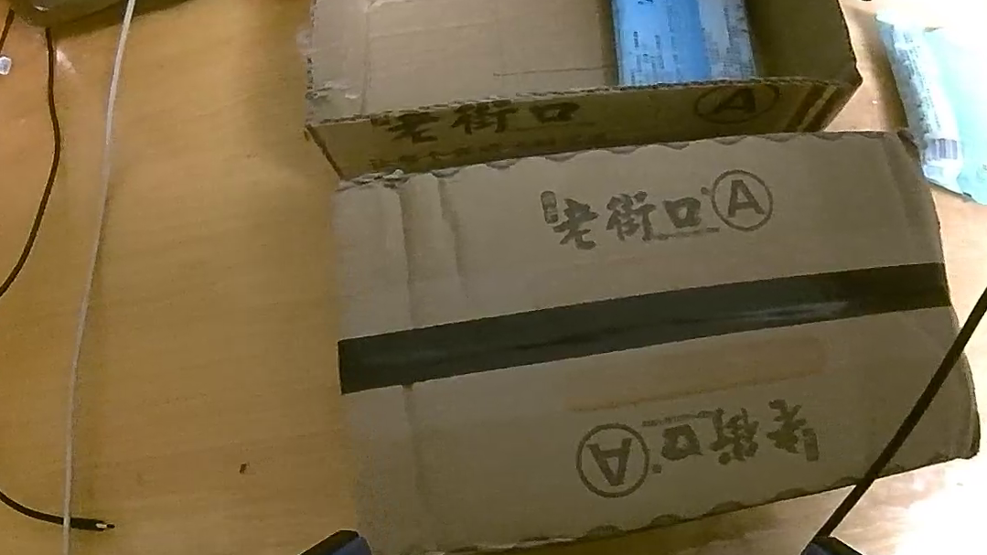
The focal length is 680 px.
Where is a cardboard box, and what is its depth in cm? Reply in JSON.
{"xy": [627, 339], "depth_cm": 22.0}
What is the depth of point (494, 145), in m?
0.28
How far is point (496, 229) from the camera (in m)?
0.22
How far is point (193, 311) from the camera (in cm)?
29.8
